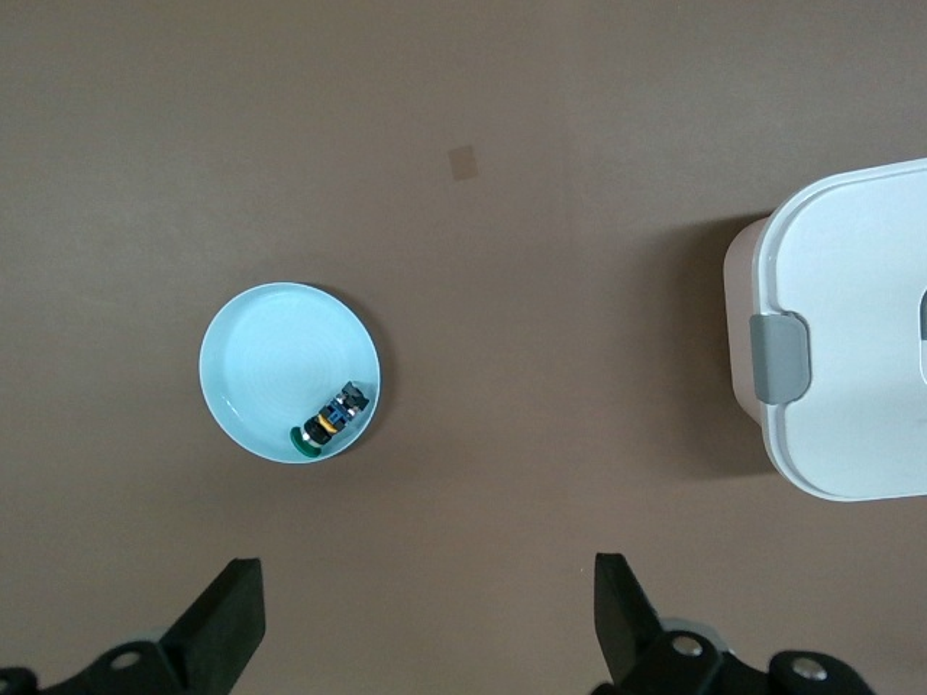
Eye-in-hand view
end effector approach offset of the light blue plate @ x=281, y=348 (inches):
16
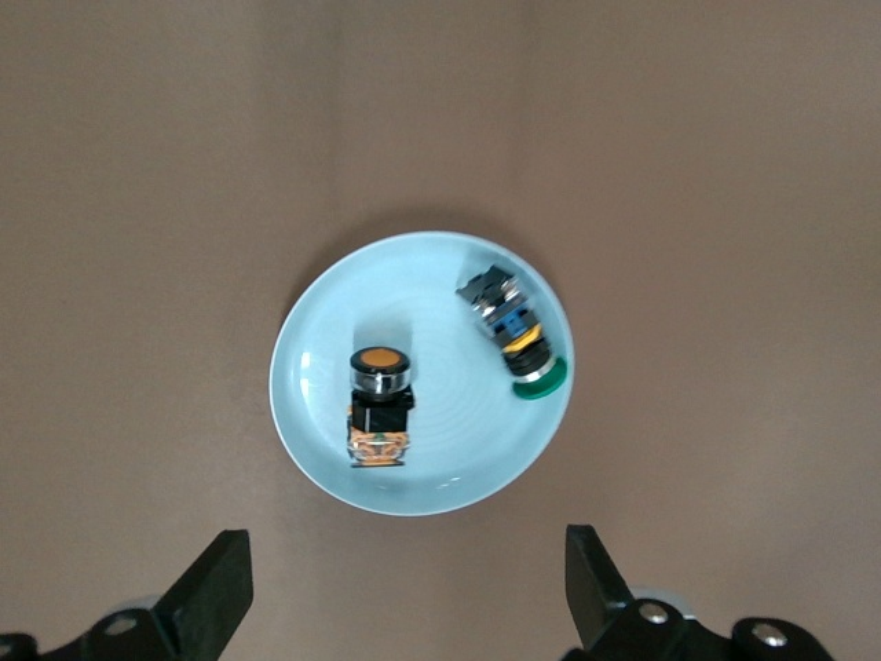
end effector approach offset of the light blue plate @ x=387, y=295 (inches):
6
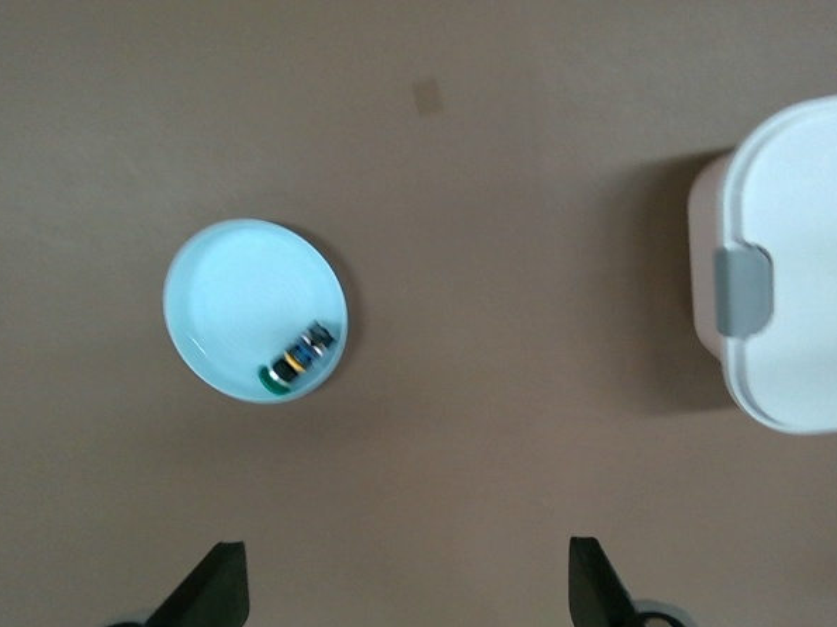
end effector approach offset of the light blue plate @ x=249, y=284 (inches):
16
